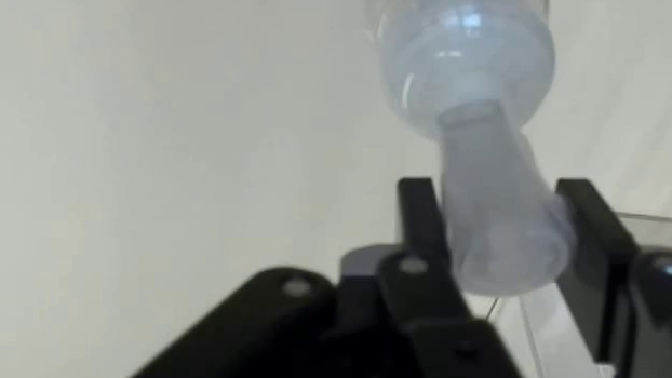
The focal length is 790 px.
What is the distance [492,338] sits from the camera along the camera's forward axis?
102 millimetres

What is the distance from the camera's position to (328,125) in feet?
1.41

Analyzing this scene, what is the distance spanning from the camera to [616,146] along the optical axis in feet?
1.44

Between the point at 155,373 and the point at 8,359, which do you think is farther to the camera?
the point at 8,359

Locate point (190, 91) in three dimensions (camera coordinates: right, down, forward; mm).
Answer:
(-75, -51, 411)

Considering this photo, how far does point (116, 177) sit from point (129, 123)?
0.04m

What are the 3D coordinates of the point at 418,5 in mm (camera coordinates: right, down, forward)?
(19, -43, 183)

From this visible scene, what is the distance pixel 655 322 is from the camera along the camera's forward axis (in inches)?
4.38

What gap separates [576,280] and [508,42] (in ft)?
0.19

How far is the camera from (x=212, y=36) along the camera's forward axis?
388 millimetres

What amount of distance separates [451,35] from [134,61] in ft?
0.84

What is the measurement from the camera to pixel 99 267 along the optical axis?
1.662 feet

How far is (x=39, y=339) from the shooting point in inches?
21.94

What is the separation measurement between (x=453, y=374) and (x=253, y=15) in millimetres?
310

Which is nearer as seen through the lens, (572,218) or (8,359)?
(572,218)

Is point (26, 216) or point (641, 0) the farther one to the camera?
point (26, 216)

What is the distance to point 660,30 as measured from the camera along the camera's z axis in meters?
0.39

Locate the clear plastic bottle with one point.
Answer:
(458,13)
